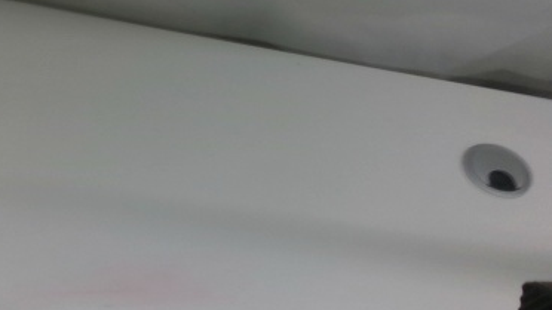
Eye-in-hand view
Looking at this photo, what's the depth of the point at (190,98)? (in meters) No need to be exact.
0.56
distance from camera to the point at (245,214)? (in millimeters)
488
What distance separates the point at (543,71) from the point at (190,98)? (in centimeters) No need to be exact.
34
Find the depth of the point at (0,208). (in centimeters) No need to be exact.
45
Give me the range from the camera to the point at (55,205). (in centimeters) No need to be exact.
46
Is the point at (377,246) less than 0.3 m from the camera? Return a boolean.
False
